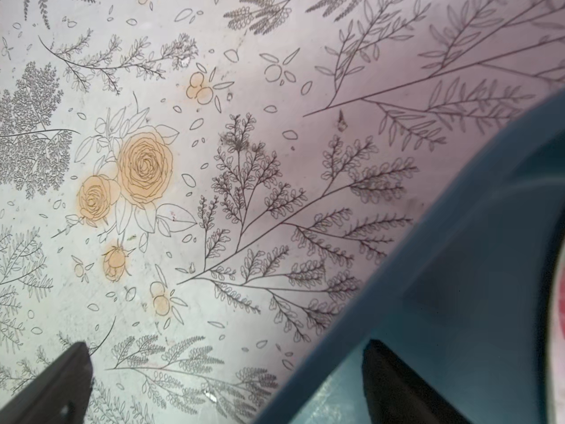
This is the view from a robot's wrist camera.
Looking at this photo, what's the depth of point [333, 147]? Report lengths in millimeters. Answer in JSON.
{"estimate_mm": 134}

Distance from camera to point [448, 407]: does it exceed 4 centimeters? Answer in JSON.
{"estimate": true}

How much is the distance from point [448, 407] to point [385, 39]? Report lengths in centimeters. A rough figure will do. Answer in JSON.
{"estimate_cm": 12}

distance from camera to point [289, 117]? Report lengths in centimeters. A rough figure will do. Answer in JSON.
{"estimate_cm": 14}

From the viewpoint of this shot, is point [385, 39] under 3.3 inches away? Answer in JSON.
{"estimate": false}

